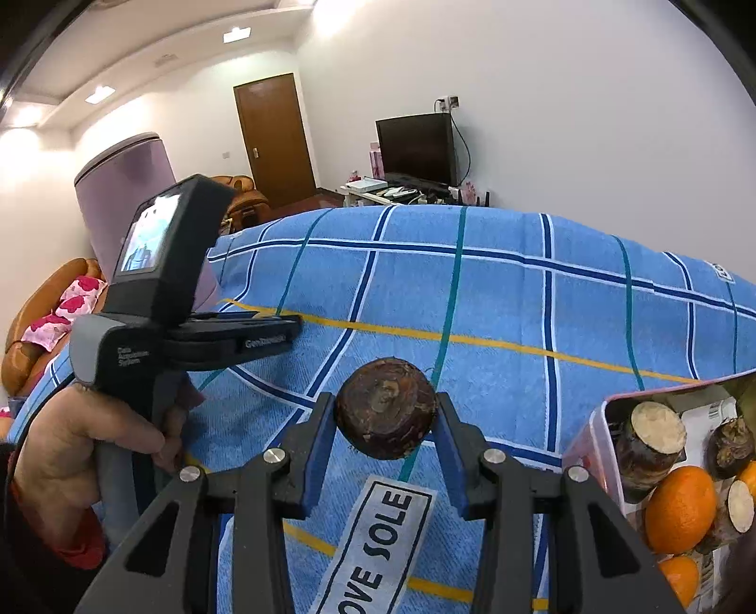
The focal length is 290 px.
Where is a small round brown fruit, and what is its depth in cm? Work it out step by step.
Position in the image: (387, 401)
Edges: (351, 443), (422, 372)
Apparent span = √((422 − 351)² + (443 − 372)²) = 100 px
True span ≈ 3.8 cm
Depth = focal length × true span / apparent span = 290 × 3.8 / 100 = 11.0 cm
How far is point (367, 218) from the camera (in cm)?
28.1
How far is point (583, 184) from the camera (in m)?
0.90
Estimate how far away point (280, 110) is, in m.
3.13
